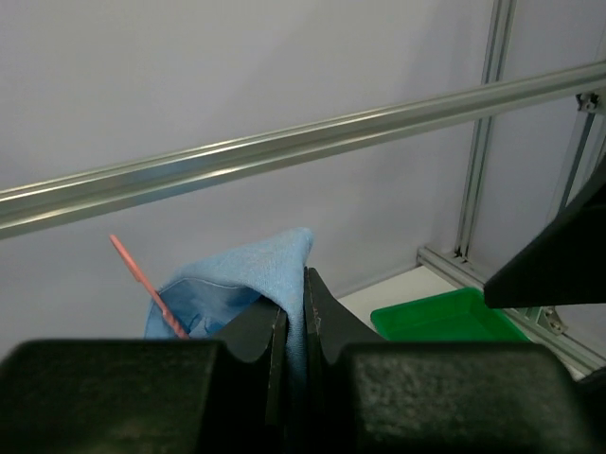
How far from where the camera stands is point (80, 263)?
1.967 ft

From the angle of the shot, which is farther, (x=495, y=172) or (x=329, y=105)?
(x=495, y=172)

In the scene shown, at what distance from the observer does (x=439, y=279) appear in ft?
2.99

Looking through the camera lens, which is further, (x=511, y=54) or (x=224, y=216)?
(x=511, y=54)

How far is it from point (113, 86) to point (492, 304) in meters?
0.54

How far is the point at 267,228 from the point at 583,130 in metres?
0.54

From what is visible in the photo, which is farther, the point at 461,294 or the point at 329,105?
the point at 461,294

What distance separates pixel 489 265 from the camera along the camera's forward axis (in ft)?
3.14

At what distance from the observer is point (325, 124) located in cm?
34.4

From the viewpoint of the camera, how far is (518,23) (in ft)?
2.36

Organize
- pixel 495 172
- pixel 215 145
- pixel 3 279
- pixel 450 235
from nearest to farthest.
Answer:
pixel 215 145 < pixel 3 279 < pixel 495 172 < pixel 450 235

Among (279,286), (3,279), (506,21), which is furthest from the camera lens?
(506,21)

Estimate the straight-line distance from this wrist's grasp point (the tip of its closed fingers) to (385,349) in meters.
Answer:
0.12

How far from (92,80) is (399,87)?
530 millimetres

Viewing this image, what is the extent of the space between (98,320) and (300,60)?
578 millimetres

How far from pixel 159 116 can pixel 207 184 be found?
0.30 m

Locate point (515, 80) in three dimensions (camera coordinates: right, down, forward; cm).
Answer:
(24.8, -17.6, 42.8)

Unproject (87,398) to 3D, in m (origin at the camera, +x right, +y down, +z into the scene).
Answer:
(-0.018, 0.014, 0.031)

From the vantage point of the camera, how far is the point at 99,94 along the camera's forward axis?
506 mm

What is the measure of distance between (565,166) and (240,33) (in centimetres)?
54.5

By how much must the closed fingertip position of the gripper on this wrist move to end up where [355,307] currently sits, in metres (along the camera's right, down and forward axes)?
(0.119, 0.159, 0.700)

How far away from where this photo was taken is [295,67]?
0.61 metres

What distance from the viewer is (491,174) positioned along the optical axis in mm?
876

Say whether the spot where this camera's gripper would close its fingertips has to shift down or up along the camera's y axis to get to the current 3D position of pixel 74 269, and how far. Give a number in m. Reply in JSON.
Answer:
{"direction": "down", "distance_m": 0.044}

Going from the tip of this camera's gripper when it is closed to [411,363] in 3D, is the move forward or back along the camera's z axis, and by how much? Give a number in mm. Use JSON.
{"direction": "back", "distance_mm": 116}

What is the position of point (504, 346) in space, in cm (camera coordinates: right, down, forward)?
(1.9, 1.1, 3.4)

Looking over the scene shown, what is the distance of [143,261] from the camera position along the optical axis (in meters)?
0.65
